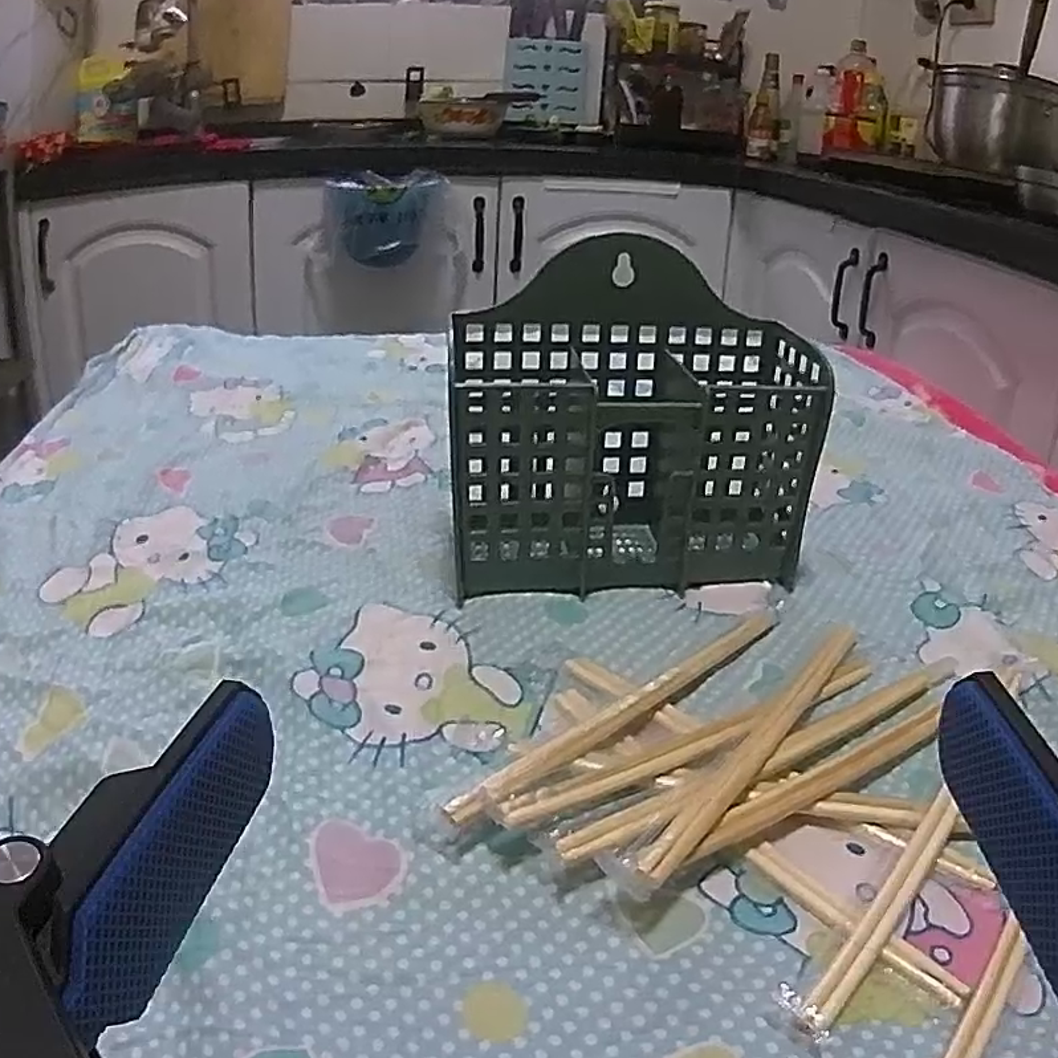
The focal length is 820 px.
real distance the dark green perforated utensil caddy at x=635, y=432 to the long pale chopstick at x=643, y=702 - 4.8 inches.
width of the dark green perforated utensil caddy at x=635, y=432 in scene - 6.9 inches.
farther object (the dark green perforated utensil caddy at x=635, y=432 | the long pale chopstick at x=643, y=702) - The dark green perforated utensil caddy.
